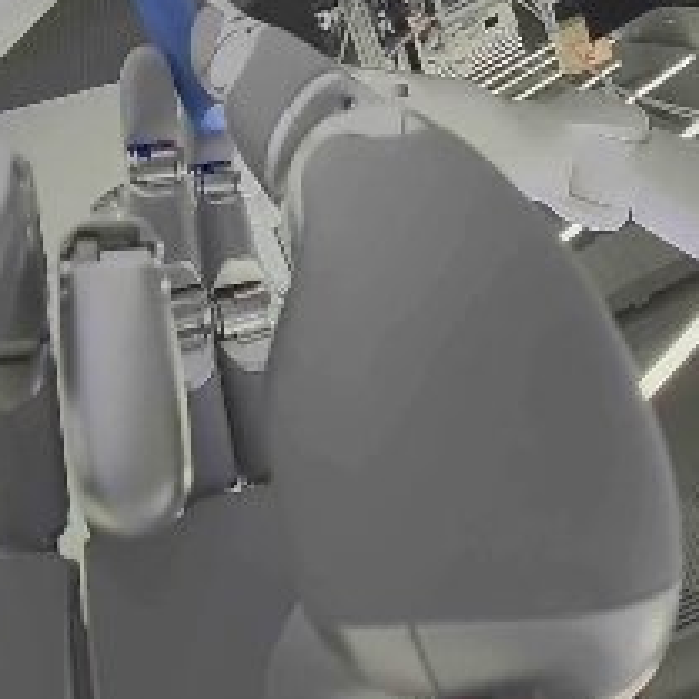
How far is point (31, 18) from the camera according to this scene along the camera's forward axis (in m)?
0.25

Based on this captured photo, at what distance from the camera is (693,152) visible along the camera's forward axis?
343mm

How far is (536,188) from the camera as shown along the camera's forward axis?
0.39 metres

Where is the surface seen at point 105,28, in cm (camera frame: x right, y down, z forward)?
(-25.6, -25.6, 36.5)

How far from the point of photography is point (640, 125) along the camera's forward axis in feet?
1.22

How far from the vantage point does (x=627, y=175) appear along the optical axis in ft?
1.26

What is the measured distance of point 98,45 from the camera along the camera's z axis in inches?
15.63

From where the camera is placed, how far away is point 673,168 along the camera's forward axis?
35.4cm

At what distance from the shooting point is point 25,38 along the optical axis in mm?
274

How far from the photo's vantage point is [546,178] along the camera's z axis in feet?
1.26

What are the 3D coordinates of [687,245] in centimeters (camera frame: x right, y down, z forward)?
(32.6, -6.0, 36.0)
